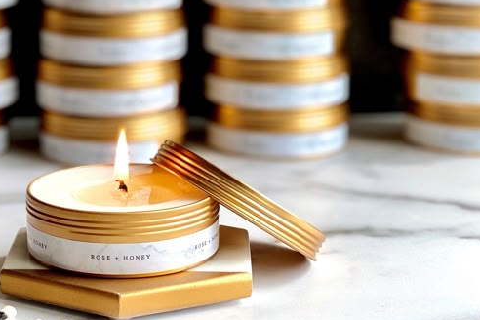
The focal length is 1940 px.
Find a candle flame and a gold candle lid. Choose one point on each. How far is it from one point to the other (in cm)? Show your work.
Candle flame: at (122, 162), depth: about 81.8 cm
Gold candle lid: at (240, 199), depth: about 79.9 cm
Gap across the image: about 5.1 cm
Depth gap = 81.8 - 79.9 = 1.9 cm
Distance = sqrt(gap across the image^2 + depth gap^2) = sqrt(5.1^2 + 1.9^2) = 5.4 cm
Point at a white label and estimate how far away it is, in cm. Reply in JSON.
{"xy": [125, 253], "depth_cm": 78.3}
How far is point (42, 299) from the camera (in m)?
0.79
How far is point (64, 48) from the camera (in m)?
1.01
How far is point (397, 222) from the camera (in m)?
0.91
